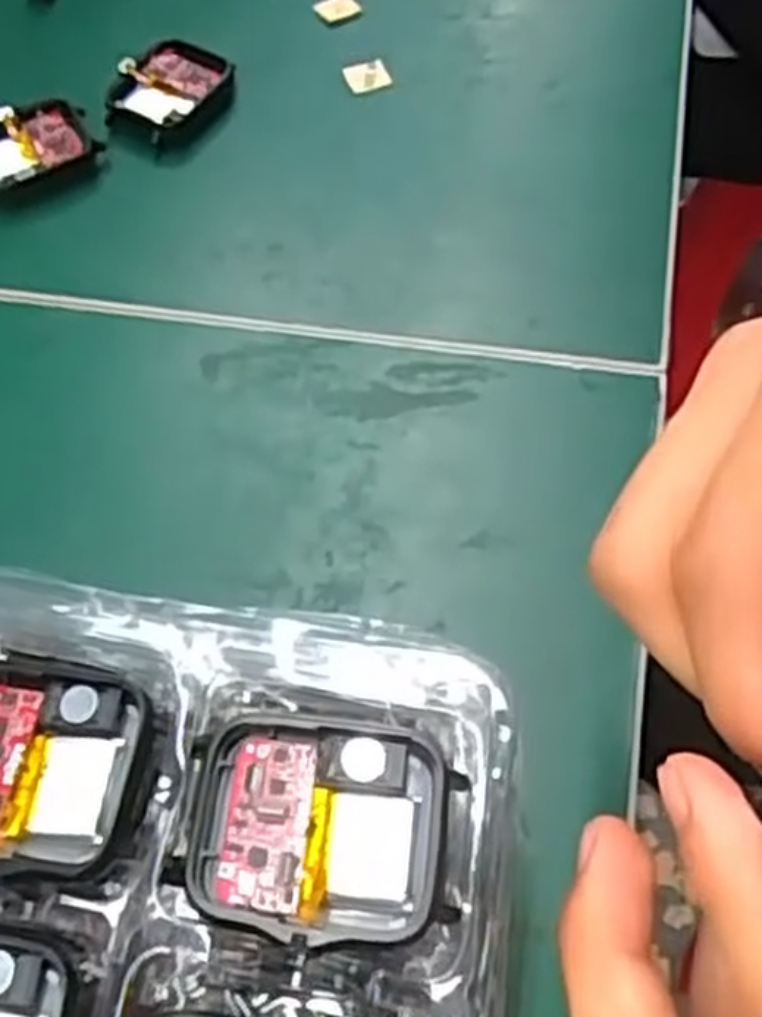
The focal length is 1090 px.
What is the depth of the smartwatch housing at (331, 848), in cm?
19.2
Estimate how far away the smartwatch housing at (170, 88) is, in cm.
41.3
